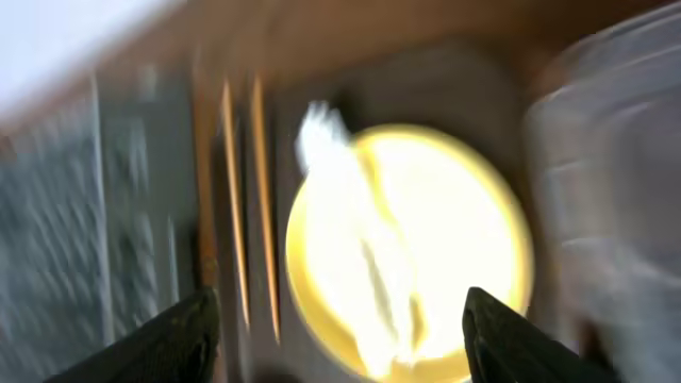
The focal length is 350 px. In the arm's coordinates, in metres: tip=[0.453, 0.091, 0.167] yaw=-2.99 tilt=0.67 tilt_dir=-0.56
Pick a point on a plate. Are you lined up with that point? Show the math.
Plate: at (458, 234)
Spot straight below the gripper: (463, 239)
Error right in the image ≈ -0.004 m
Error up in the image ≈ 0.003 m
Image right, in the arm's axes = (cos(yaw), sin(yaw)) = (cos(-2.99), sin(-2.99)) = (-0.989, -0.151)
Image up, in the arm's axes = (-sin(yaw), cos(yaw)) = (0.151, -0.989)
Move = error right × image right + error up × image up = -0.004 × (-0.989, -0.151) + 0.003 × (0.151, -0.989) = (0.004, -0.002) m
Target = tip + move = (0.453, 0.091) + (0.004, -0.002) = (0.457, 0.089) m
Length of the move = √(0.004² + (-0.002)²) = 0.004 m
Lined up (within 0.02 m)? 0.004 < 0.02, so yes
